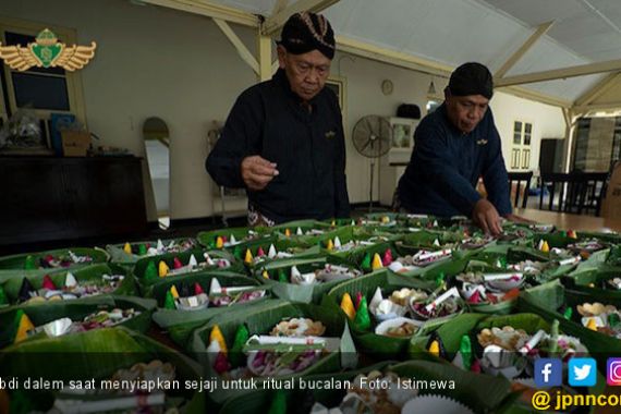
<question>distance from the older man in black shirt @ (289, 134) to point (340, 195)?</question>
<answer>About 31.4 centimeters.</answer>
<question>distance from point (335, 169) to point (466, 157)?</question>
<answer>About 51.4 centimeters.</answer>
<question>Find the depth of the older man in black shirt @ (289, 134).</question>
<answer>About 139.7 centimeters.</answer>
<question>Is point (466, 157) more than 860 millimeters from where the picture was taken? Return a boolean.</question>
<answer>True</answer>
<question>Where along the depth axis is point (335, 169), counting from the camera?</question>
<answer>About 151.4 centimeters.</answer>
